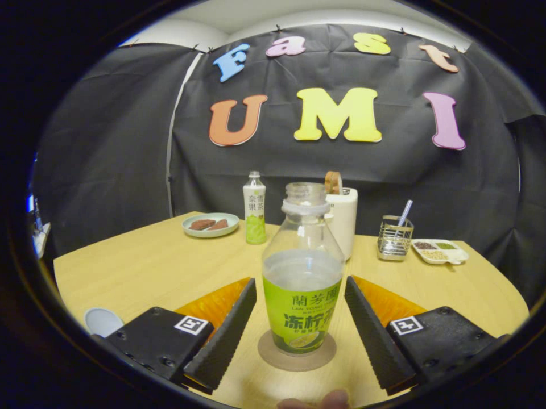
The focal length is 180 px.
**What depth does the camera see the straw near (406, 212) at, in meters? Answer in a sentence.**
The depth of the straw near (406, 212) is 0.392 meters.

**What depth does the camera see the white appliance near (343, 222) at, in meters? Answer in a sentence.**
Along the camera's viewing axis, the white appliance near (343, 222) is 0.367 meters out.

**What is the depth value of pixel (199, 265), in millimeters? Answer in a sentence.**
Pixel (199, 265) appears at a camera distance of 388 millimeters.

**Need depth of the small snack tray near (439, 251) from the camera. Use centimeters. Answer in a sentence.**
Relative to the camera, the small snack tray near (439, 251) sits at a depth of 33.7 centimeters.

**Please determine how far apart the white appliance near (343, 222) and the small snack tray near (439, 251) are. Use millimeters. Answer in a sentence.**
The white appliance near (343, 222) and the small snack tray near (439, 251) are 331 millimeters apart.

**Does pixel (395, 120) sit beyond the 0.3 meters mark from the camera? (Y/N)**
Y

